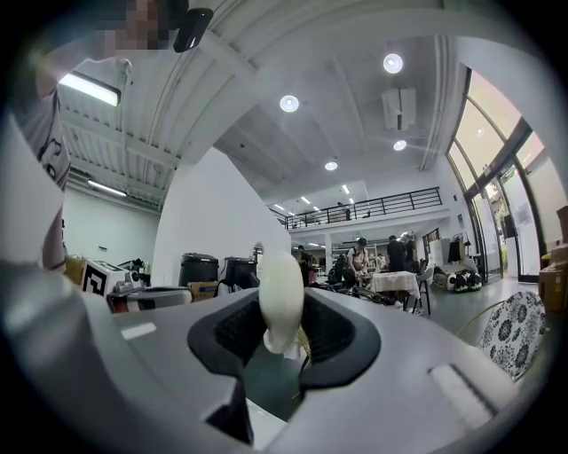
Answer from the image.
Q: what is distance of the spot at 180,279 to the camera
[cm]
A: 159.2 cm.
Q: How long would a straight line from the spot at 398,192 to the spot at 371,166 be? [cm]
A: 170.5 cm.
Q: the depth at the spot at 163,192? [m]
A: 2.694 m.
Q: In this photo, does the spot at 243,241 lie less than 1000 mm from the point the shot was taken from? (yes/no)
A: No.
